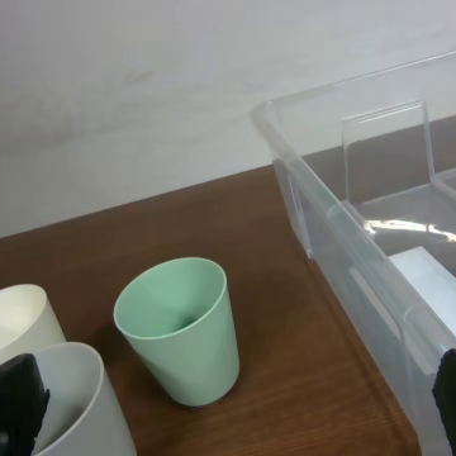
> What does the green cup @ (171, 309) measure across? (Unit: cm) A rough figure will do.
7cm
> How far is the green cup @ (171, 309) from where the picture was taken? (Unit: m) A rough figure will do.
0.32m
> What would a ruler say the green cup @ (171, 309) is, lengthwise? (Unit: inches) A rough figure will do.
4in
